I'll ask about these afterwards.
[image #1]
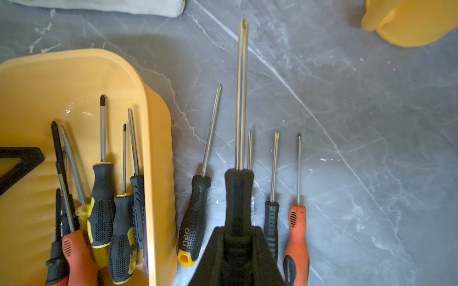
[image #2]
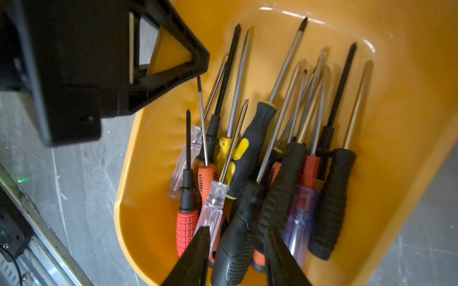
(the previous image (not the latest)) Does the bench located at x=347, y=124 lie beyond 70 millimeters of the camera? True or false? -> True
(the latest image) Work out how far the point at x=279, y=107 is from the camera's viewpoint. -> The point at x=279, y=107 sits about 151 millimeters away.
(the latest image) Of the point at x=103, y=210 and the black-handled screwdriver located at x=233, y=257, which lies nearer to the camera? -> Going with the black-handled screwdriver located at x=233, y=257.
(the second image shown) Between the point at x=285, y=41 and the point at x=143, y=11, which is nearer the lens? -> I'd say the point at x=143, y=11.
